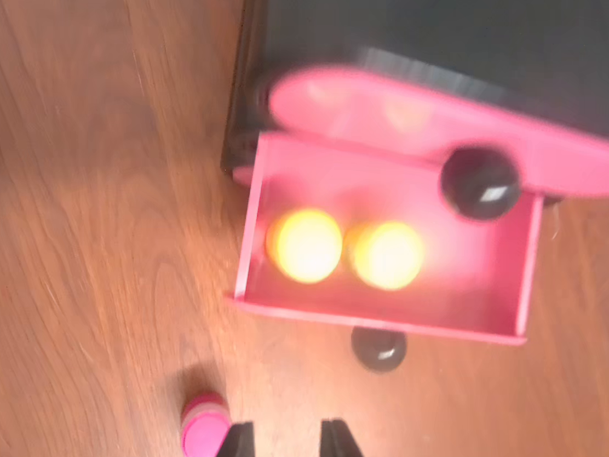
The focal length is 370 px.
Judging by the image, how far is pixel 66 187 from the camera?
0.812ft

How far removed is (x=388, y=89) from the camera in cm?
11.7

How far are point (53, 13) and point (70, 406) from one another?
0.254 meters

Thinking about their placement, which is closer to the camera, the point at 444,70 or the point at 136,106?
the point at 444,70

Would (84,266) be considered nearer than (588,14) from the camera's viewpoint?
No

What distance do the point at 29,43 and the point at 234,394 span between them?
0.897 feet

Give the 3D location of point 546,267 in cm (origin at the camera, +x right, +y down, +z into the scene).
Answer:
(22.6, 3.4, 35.3)

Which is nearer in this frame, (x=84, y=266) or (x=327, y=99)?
(x=327, y=99)

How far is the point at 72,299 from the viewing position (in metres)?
0.245

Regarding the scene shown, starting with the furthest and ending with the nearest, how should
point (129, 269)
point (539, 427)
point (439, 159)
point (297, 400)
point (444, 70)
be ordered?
point (539, 427) > point (297, 400) > point (129, 269) > point (439, 159) > point (444, 70)

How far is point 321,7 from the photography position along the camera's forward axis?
11.3 centimetres

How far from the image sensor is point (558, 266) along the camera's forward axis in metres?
0.356

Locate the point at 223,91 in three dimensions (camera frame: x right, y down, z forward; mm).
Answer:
(-64, -99, 281)

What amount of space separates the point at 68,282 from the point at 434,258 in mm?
239

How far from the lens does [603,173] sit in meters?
0.158

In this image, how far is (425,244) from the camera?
22.4cm

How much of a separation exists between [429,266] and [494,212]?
3.25 inches

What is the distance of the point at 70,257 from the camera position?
24.6 cm

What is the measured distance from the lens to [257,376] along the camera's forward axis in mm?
277

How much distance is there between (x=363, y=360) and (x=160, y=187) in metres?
0.178

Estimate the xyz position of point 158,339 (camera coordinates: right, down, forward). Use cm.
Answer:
(-10.4, 7.3, 25.9)

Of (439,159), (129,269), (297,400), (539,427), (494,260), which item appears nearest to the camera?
(439,159)

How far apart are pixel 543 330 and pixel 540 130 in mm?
281
